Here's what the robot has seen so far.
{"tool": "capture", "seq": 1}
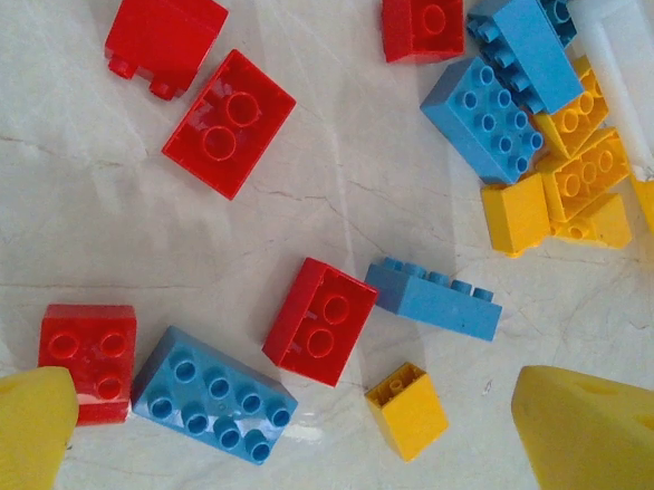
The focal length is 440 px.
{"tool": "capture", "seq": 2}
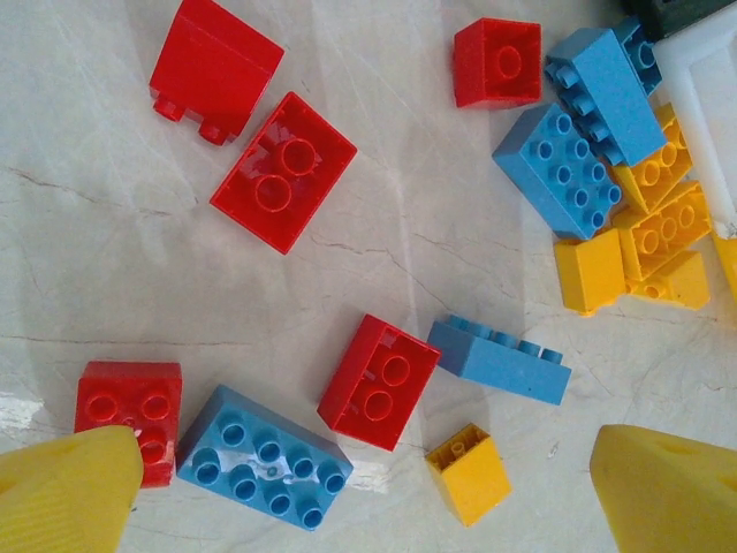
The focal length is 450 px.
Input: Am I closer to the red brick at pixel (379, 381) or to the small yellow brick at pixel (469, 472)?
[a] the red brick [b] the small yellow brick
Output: a
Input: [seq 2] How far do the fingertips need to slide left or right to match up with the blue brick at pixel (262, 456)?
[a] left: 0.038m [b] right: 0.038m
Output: a
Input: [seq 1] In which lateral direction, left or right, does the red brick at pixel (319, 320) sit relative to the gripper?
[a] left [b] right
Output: b
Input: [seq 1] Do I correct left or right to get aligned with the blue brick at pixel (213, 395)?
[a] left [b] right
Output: a
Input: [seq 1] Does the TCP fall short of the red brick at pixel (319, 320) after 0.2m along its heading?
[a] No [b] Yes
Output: a
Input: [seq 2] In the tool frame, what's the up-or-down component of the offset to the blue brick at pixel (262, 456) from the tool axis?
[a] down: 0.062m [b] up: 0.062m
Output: a
